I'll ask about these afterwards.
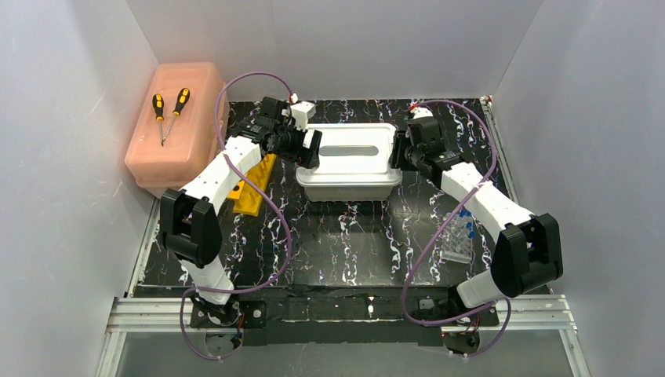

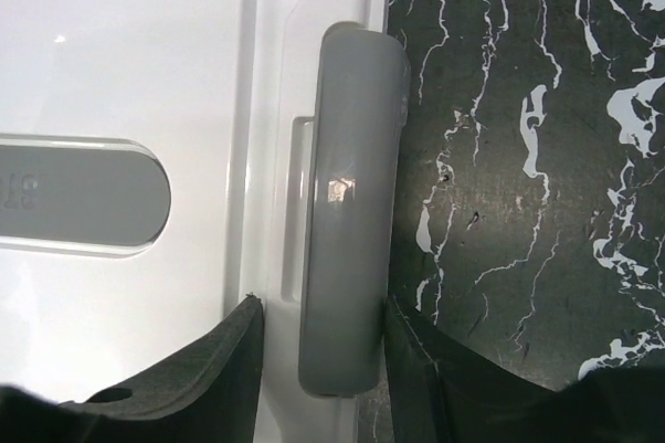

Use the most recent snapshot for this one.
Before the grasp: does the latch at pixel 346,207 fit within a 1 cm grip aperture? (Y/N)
N

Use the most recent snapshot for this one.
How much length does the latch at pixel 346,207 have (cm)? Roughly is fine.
11

